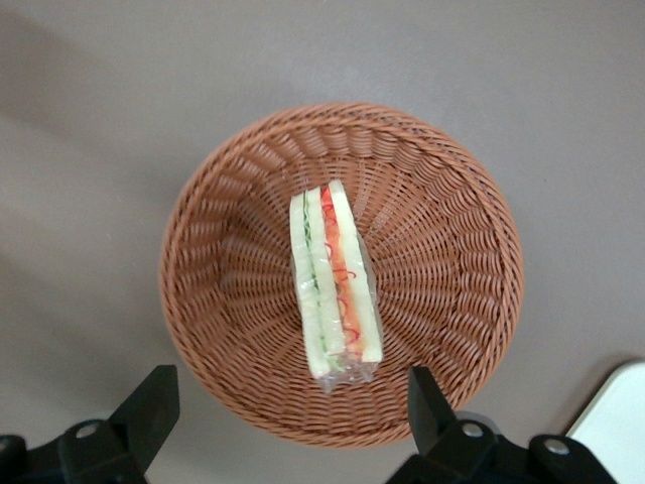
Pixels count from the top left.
Of two statements, 'the basket located at (443, 292) is left of the centre' and 'the basket located at (443, 292) is right of the centre', which is true, the second or the first?
The second.
Suppose a toy car drives from the basket located at (443, 292) straight to the photo's left side. Does it have to cross the middle of the photo?
Yes.
